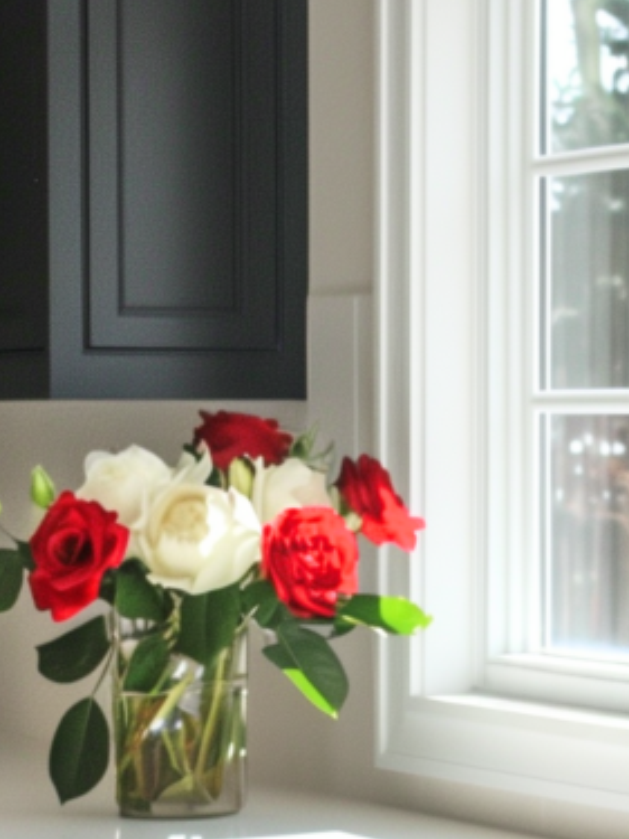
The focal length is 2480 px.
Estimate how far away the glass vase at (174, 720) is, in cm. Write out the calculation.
Edge pixels: (136, 621), (136, 817)
Actual span ≈ 22.9 cm
Apparent span = 817 - 621 = 196 px
Distance = focal length · actual span / apparent span = 2480 · 22.9 / 196 = 289.8 cm
